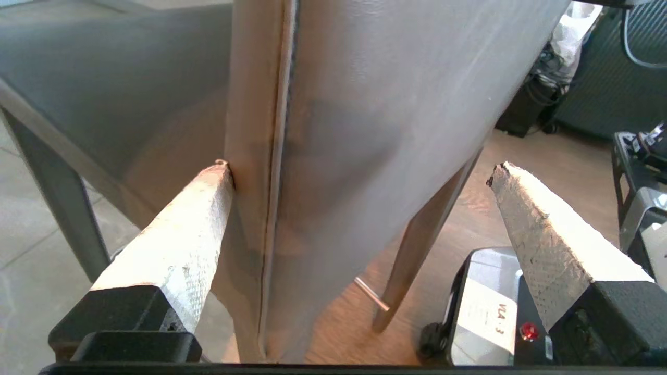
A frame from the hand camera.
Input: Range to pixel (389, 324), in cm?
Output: That's 78.9 cm.
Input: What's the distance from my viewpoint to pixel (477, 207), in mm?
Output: 1138 mm, roughly.
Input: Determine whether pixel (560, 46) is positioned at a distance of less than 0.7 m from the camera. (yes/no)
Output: No
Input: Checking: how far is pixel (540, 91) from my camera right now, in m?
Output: The camera is 1.287 m from pixel (540, 91).
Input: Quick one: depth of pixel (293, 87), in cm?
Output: Looks like 9.2 cm.
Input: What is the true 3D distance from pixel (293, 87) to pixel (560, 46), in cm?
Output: Just about 156.4 cm.
